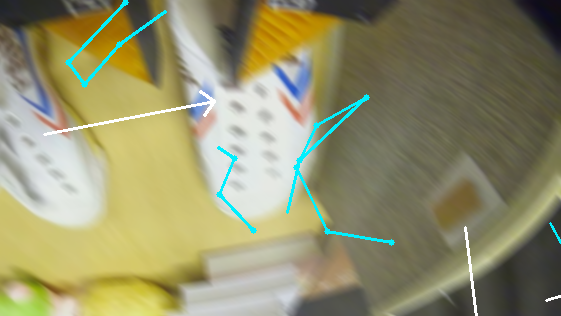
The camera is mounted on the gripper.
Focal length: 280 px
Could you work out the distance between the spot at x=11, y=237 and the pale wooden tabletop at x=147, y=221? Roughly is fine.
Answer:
207 mm
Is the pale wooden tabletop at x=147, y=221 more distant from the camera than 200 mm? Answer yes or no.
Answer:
yes
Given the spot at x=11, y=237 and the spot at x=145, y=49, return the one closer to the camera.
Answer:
the spot at x=145, y=49
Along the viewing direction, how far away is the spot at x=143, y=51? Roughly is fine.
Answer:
100 mm
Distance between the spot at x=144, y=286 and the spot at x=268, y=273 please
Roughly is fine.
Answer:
182 mm
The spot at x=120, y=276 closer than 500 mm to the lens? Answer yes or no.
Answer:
yes
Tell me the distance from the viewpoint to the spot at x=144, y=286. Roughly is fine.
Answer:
321 mm
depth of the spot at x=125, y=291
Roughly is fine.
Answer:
298 mm
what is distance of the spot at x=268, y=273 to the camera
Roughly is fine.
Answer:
331 mm
